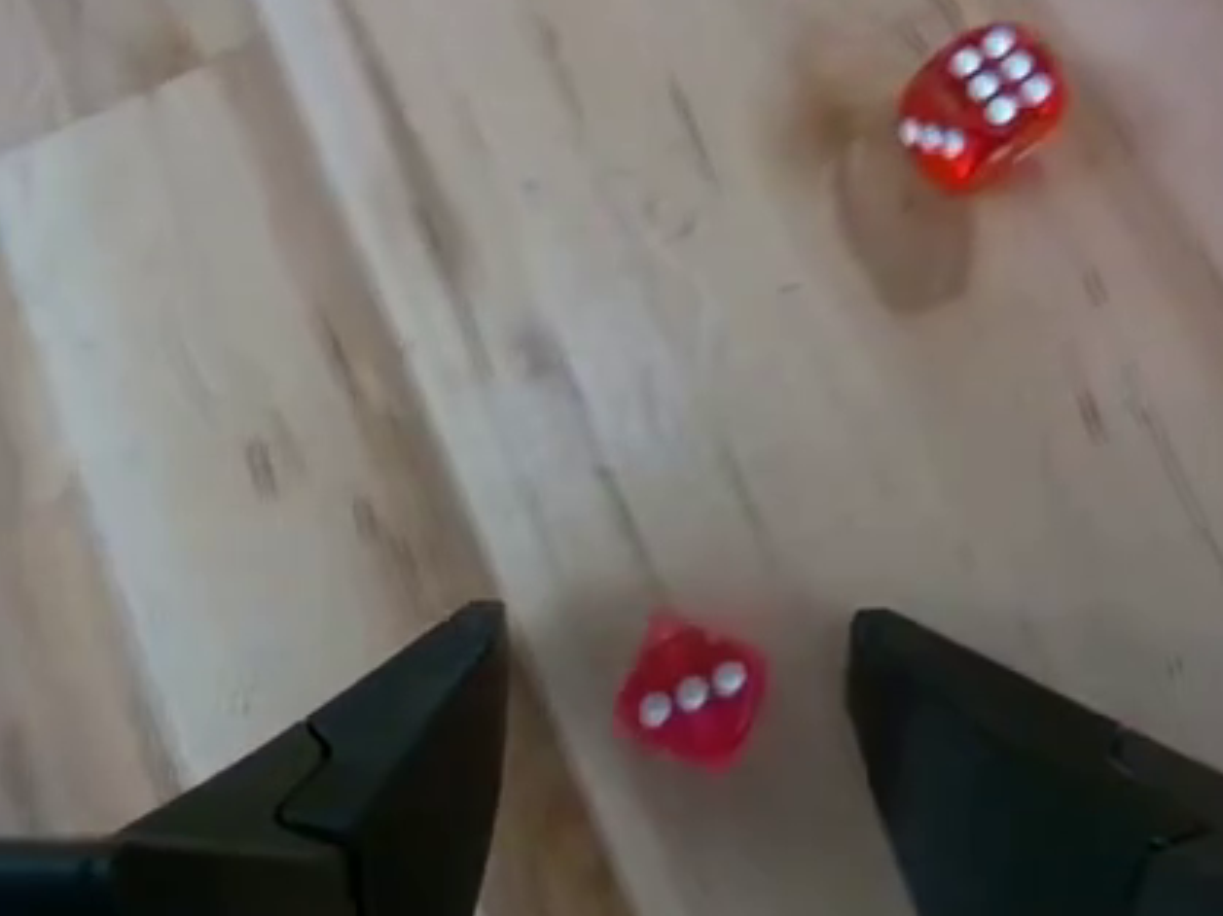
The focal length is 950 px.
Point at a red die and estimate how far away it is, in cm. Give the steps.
Position in the image: (988, 94)
Endpoints: (938, 52), (1022, 157)
Size in pixels = sqrt((1022 - 938)^2 + (157 - 52)^2) = 134 px
Real size: about 1.6 cm
Distance = focal length * real size / size in pixels = 950 * 1.6 / 134 = 11.3 cm
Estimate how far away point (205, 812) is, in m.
0.063
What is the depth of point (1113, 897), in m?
0.060
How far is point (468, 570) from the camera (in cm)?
11.5
